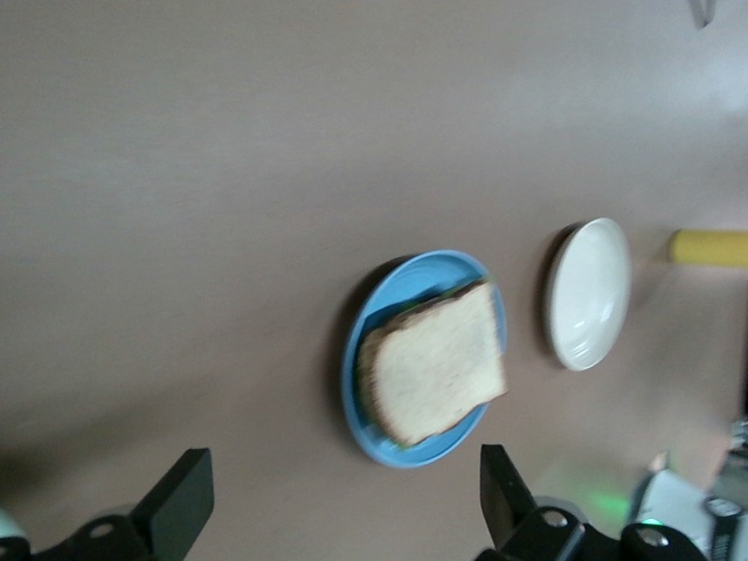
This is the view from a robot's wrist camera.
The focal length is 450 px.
To grasp the slice at (429, 365), the jaws have to slide right.
To grasp the blue plate at (427, 275), the jaws have to slide right.
In the gripper's forward direction, the gap from the tips to the blue plate at (427, 275) measures 263 millimetres.
The along-axis distance from the fingertips to the slice at (429, 365) works out to 216 millimetres.
Per the wrist feed, pointing the jaws at the blue plate at (427, 275) needs a move up.
